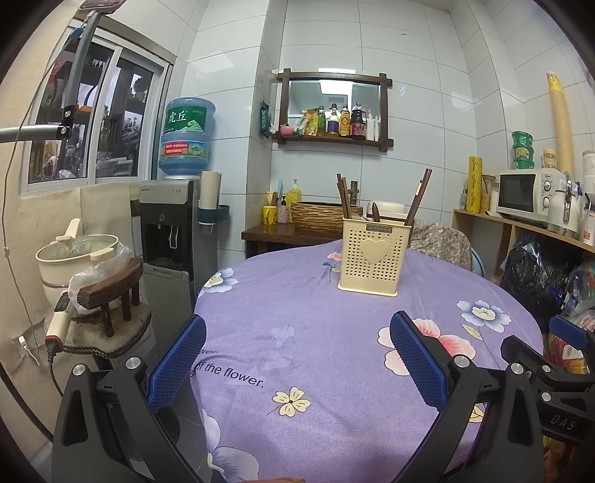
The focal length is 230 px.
Now find how far the surface at [324, 93] is from the surface at [437, 363].
162.3 centimetres.

Please tell me the depth of the surface at [466, 298] as seen from the camera.
42.7 centimetres.

Distance, the surface at [272, 230] to the surface at [463, 229]?
129.5 centimetres.

Check: the surface at [309, 281] nearer than 100 centimetres to camera? Reply YES or NO.
YES.

Could you check which is nearer to the camera, the surface at [439, 295] or the surface at [463, 229]?
The surface at [439, 295].

closer one? the surface at [272, 230] / the surface at [437, 363]
The surface at [437, 363].

What is the true 3D distance from the surface at [466, 298] to the surface at [439, 295]?
7.7 centimetres.

From where this photo was taken, how far away is the surface at [324, 93]?
126.4 centimetres.

